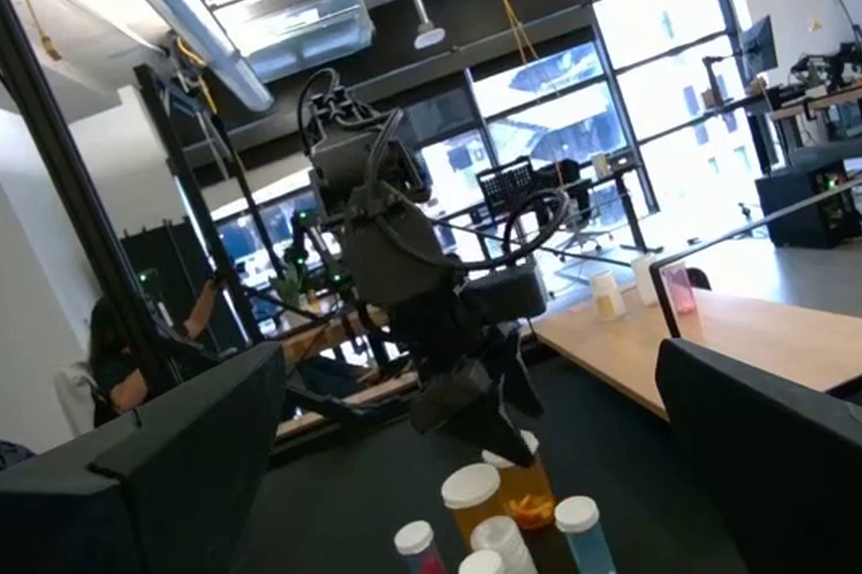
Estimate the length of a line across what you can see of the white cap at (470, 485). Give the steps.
Real size ≈ 4.4 cm
Edges: (444, 499), (497, 472)
Apparent size = √((497 - 444)² + (499 - 472)²) = 59 px
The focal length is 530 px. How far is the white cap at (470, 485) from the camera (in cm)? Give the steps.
Distance from the camera = focal length × real size / apparent size = 530 × 4.4 / 59 = 39.5 cm
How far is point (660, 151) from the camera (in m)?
3.799
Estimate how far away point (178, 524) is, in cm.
7.0
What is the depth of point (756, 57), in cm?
344.8
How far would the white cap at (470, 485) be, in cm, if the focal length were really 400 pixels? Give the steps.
Distance from the camera = focal length × real size / apparent size = 400 × 4.4 / 59 = 29.8 cm
